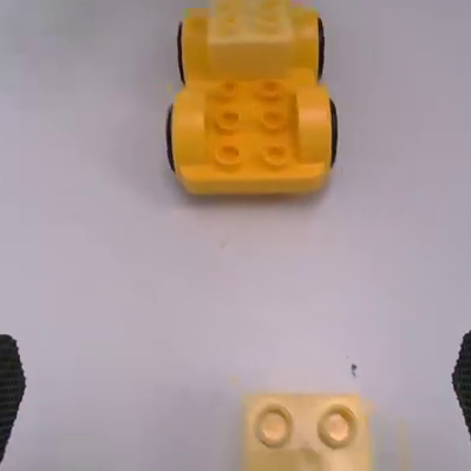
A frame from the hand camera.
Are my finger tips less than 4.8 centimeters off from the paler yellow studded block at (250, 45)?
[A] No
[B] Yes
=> [A]
